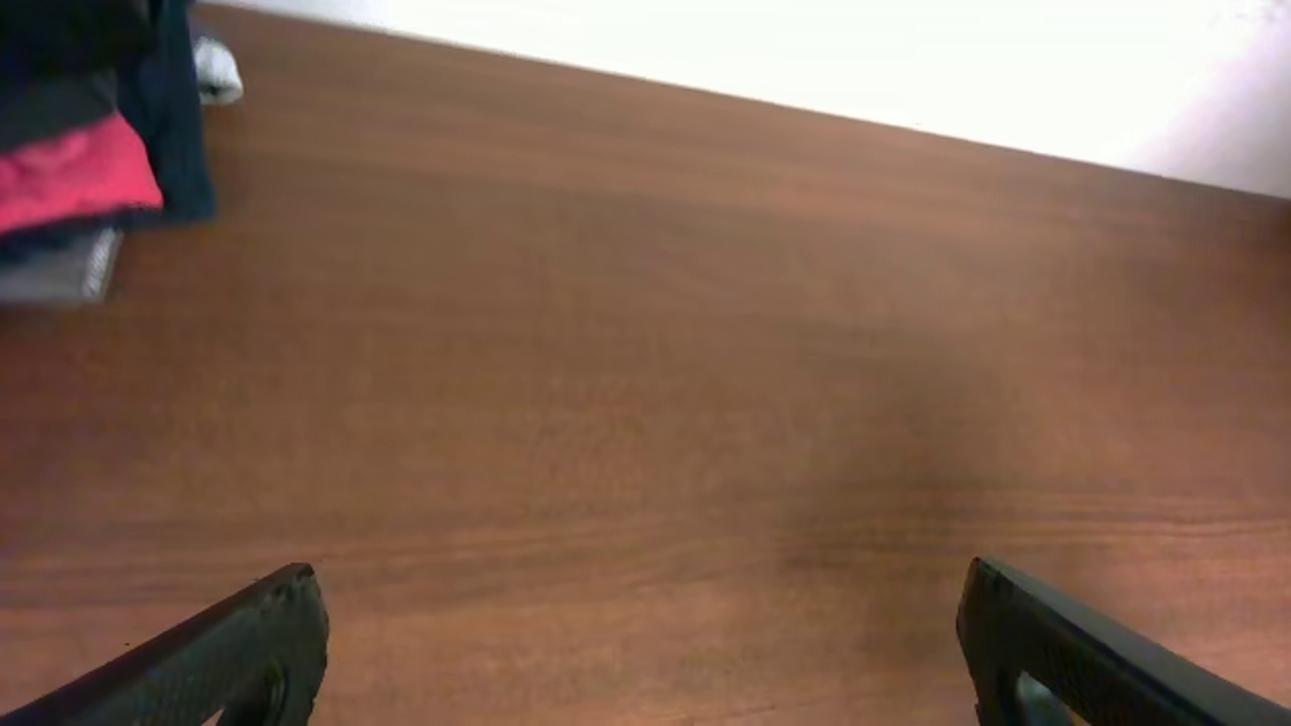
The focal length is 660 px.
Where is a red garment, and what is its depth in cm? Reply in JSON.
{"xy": [77, 174], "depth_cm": 29.6}
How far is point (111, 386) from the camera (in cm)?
29.7
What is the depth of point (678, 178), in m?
0.50
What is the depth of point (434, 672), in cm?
27.3
